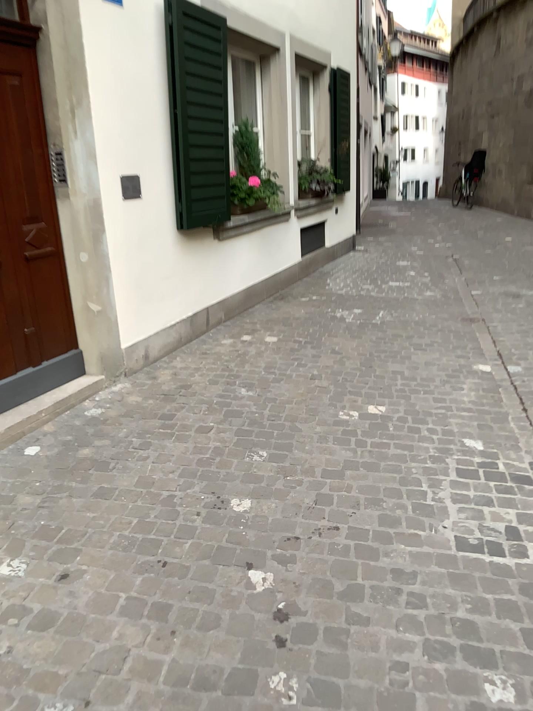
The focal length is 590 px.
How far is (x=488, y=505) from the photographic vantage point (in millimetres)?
2514

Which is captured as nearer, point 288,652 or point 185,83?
point 288,652

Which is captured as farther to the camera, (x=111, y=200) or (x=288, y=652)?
(x=111, y=200)

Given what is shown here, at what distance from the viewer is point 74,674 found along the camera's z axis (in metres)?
1.73

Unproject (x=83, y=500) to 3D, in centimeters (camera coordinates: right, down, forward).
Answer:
(-80, 63, 256)

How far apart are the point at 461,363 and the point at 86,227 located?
2663 mm

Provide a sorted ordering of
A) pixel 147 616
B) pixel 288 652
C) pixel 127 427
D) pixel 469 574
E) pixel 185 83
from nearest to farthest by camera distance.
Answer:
pixel 288 652 → pixel 147 616 → pixel 469 574 → pixel 127 427 → pixel 185 83

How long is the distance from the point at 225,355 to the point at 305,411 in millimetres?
1058

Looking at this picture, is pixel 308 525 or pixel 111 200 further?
pixel 111 200

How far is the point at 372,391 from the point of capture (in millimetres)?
3688

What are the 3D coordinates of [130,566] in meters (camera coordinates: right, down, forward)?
(-0.50, 0.78, 2.16)

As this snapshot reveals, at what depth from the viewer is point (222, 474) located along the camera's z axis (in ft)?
9.03

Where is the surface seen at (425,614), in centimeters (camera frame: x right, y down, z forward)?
(51, 85, 194)

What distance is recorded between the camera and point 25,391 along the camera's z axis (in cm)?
335

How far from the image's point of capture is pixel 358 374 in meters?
3.95

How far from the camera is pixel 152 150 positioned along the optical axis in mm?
3930

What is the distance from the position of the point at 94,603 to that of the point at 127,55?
3.16 meters

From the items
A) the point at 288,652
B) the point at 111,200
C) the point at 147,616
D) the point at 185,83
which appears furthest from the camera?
the point at 185,83

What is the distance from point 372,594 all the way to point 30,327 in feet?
7.86

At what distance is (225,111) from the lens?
4734mm

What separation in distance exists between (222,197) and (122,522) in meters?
3.14

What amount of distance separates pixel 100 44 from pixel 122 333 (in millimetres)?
1715

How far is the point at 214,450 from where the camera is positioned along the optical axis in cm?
297
